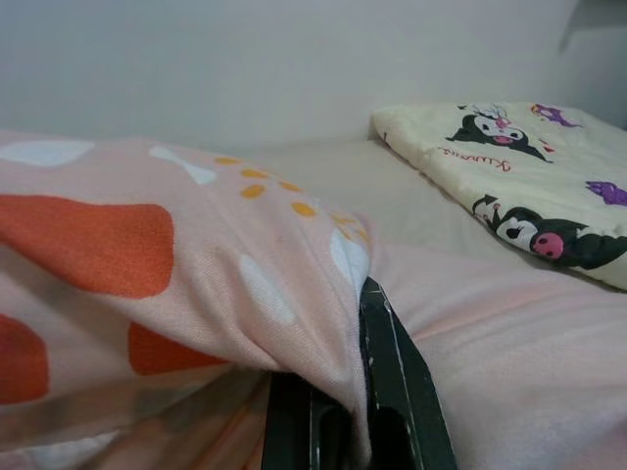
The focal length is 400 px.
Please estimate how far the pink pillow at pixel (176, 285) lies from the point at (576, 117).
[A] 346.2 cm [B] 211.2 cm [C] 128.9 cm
[C] 128.9 cm
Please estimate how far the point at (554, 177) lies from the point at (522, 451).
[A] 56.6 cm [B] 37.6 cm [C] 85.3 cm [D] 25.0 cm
[C] 85.3 cm
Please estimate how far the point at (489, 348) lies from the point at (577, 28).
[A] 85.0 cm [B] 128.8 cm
[B] 128.8 cm
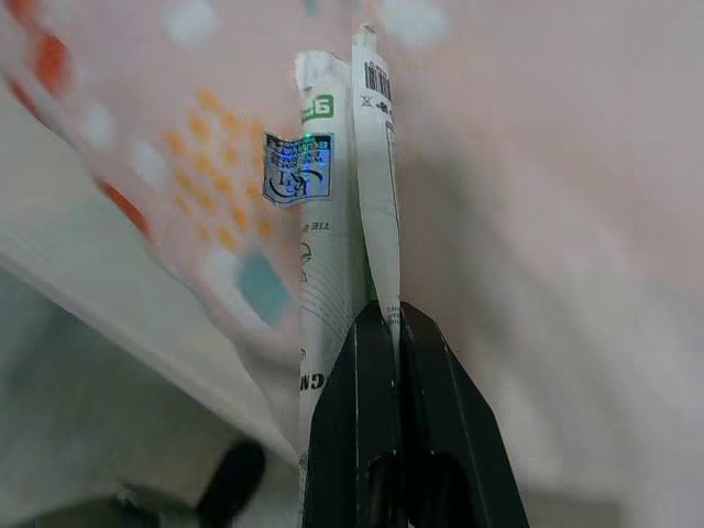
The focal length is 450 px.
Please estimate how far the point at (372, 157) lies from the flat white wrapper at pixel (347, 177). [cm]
0.9 cm.
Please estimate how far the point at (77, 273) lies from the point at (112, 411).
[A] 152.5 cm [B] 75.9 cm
[B] 75.9 cm
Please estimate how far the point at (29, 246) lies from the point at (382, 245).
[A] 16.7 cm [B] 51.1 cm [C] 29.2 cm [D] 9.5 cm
[C] 29.2 cm
